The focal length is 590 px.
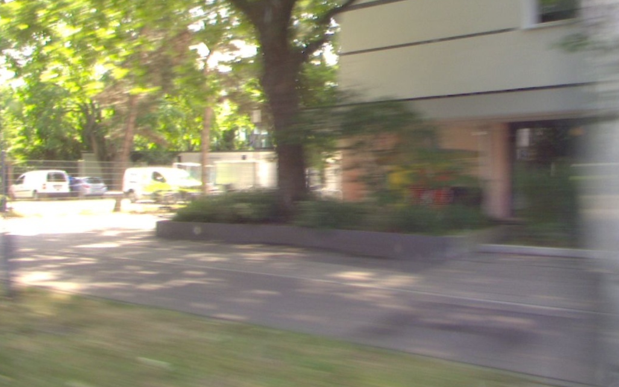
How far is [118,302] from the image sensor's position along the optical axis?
21.8 feet

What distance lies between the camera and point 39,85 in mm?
43665

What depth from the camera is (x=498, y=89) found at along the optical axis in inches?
595

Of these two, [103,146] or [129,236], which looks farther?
[103,146]

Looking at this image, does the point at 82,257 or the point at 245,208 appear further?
the point at 245,208

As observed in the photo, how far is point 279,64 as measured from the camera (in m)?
11.4

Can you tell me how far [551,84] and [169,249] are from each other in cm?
987

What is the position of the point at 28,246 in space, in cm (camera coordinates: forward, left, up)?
(1176, 519, -94)

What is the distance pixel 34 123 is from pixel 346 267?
151ft

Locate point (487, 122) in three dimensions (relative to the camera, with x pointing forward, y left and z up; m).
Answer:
(15.19, -4.71, 1.80)

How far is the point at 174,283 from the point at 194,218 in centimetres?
485

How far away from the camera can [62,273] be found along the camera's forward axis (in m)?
8.65

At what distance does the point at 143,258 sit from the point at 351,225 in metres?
3.32

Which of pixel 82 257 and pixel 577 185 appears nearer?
pixel 577 185

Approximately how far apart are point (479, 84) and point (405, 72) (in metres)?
2.36

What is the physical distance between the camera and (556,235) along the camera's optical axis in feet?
28.8

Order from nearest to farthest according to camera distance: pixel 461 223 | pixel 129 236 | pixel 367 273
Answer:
pixel 367 273
pixel 461 223
pixel 129 236

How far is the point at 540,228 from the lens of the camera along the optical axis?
28.9 ft

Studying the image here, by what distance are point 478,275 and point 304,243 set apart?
3670mm

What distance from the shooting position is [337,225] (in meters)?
9.99

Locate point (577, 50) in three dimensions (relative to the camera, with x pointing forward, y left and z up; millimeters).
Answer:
(8781, -4167, 2132)

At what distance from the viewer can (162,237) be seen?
40.5 ft

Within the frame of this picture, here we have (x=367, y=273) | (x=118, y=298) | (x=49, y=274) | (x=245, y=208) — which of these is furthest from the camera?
(x=245, y=208)
